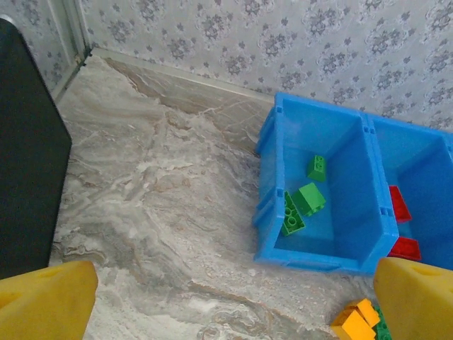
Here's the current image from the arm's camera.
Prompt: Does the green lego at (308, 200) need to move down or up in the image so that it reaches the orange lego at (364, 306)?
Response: down

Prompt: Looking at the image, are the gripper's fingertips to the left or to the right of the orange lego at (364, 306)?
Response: left

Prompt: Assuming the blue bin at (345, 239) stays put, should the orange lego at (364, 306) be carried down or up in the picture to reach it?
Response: up

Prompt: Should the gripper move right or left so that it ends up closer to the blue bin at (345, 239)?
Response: right

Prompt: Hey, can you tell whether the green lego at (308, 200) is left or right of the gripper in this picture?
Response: right

